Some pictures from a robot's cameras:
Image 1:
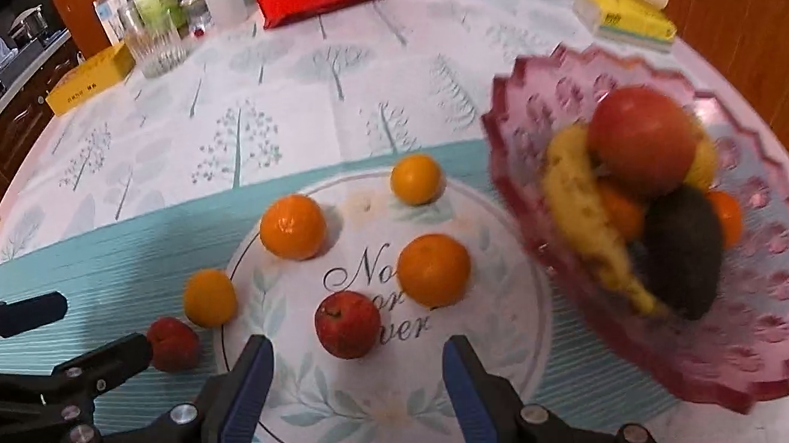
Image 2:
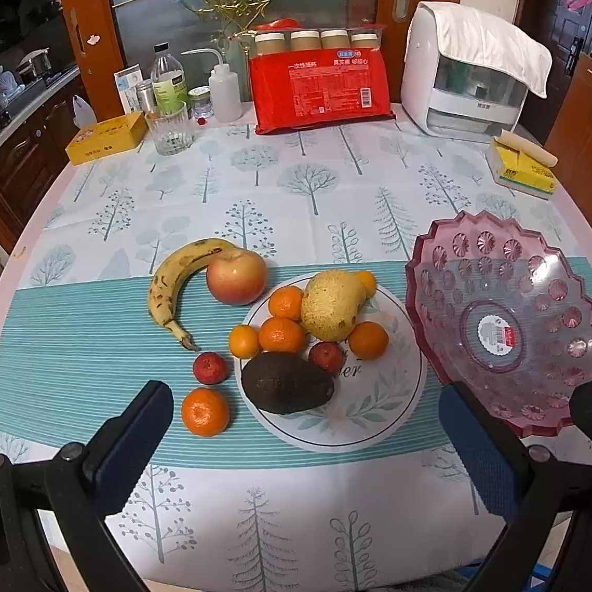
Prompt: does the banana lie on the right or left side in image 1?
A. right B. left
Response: A

